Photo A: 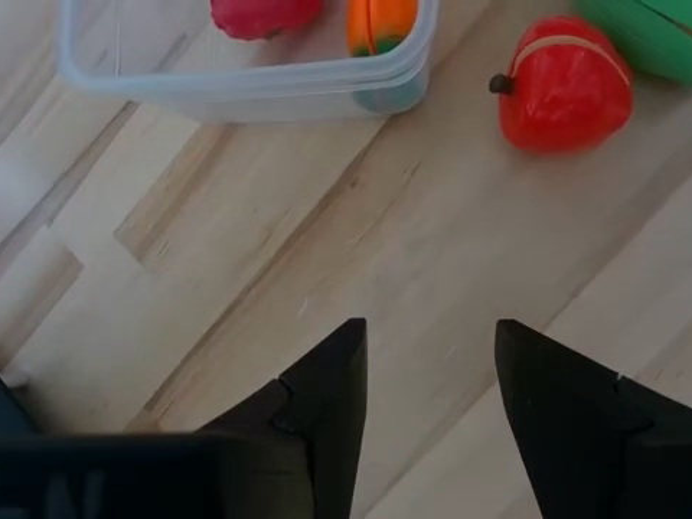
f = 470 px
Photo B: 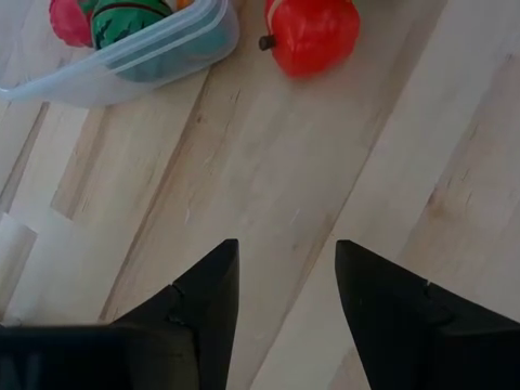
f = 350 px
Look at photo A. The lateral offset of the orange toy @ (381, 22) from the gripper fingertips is 1.6 centimetres left.
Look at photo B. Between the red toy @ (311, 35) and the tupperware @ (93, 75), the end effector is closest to the red toy.
